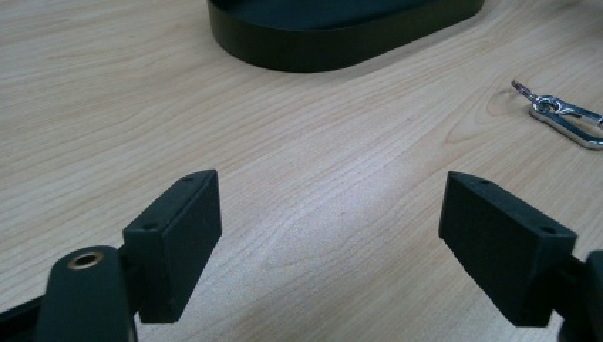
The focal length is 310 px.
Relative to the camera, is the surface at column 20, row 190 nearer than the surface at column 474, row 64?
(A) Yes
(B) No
A
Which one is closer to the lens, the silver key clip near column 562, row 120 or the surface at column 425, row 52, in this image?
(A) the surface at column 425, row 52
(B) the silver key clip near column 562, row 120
B
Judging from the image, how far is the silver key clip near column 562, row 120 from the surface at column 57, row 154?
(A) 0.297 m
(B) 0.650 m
A
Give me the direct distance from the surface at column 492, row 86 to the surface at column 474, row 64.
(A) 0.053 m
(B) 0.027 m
B
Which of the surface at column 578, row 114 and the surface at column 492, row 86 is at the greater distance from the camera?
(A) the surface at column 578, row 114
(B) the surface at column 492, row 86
B
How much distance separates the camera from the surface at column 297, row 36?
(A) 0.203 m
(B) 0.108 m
A
